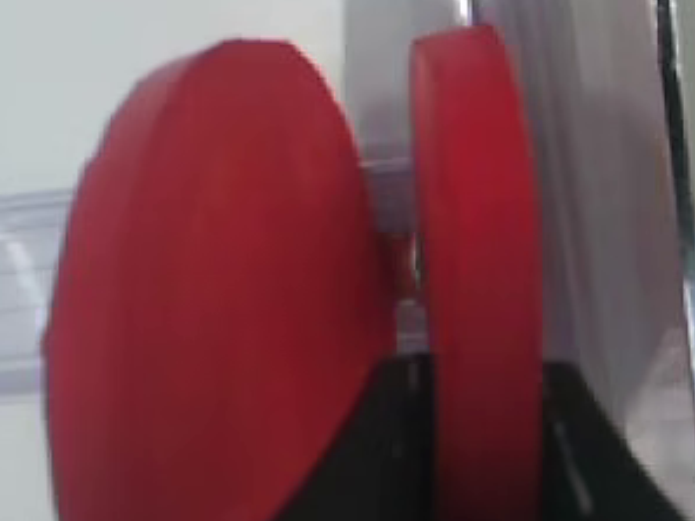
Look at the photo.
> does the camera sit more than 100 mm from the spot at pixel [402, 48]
Yes
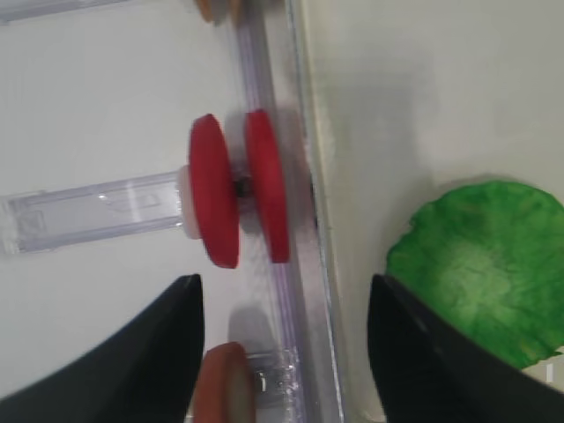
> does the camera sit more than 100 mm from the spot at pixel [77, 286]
Yes
